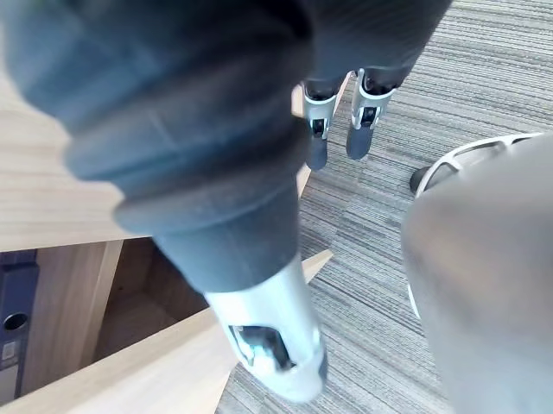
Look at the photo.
From where this photo was taken, how far away is the carpet at (380, 185) in inches? Just the number.
22.8

What's the z-distance of the spot at pixel (402, 380) from the camera in inches? Just the number.
22.5

The spot at pixel (449, 90) to the carpet at (380, 185), how far in inches? Just the number.
8.8

Along the optical axis, what's the offset from the spot at pixel (359, 62) to the spot at pixel (97, 314) in inches? Just the number.
8.1

What's the distance from my viewpoint to the spot at pixel (47, 354) in inches? Just the number.
12.9

how far away is the spot at pixel (328, 293) from the camera in this shot
(Unit: inches) Just the number.
25.1

Which one's nearer, the spot at pixel (449, 90) or the spot at pixel (355, 150)?
spot at pixel (355, 150)

